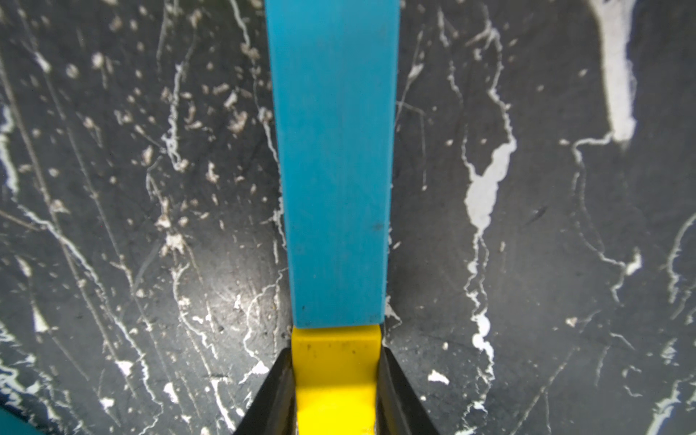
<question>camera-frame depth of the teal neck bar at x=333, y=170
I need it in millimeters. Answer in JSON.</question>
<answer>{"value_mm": 63}</answer>
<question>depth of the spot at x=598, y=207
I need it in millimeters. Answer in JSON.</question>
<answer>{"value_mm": 87}</answer>
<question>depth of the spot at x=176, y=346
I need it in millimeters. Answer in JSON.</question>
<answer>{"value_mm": 96}</answer>
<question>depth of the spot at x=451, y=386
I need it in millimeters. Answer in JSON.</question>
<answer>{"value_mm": 111}</answer>
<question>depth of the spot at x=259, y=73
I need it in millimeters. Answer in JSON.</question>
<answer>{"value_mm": 68}</answer>
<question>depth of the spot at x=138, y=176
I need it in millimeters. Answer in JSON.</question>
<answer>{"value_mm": 75}</answer>
